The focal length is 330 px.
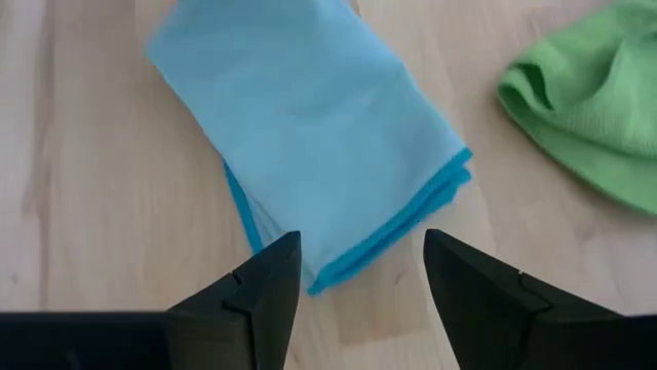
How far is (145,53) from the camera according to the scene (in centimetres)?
19.9

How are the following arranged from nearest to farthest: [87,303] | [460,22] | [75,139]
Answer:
[87,303] < [75,139] < [460,22]

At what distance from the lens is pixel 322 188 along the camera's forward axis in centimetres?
17.2

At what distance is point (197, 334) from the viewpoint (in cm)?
4.1

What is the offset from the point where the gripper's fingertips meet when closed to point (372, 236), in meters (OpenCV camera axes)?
(0.011, 0.006, 0.057)

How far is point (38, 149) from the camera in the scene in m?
0.181

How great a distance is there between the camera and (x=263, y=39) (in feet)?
0.593

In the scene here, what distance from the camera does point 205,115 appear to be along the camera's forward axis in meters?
0.182

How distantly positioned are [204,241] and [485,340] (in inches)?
5.62

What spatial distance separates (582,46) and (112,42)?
0.931 ft

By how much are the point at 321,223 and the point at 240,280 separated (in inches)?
3.88

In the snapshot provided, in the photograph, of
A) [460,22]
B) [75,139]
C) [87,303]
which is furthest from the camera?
[460,22]

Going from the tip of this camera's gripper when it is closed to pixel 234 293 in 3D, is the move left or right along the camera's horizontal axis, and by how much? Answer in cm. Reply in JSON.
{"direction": "left", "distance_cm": 2.9}

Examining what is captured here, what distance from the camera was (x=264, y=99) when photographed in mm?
182

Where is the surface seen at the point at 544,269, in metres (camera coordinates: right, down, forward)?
(0.118, 0.046, 0.182)

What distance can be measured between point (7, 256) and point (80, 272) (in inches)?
1.47

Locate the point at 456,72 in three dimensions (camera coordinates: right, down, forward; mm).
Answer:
(80, -72, 209)

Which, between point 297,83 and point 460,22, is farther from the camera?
point 460,22

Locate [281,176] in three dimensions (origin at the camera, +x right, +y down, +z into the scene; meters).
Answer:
(-0.025, -0.005, 0.175)

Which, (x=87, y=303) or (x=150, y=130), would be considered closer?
(x=87, y=303)

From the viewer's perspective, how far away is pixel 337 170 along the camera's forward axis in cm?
17.5

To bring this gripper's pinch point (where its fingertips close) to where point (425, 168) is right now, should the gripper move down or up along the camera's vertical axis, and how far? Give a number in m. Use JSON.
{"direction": "up", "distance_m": 0.028}

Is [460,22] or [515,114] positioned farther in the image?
[460,22]

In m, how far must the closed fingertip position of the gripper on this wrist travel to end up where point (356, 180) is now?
0.067

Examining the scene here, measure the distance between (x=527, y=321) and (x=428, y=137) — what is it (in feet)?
0.400

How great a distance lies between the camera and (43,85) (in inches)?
7.48

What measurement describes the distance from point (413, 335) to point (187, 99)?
17.4cm
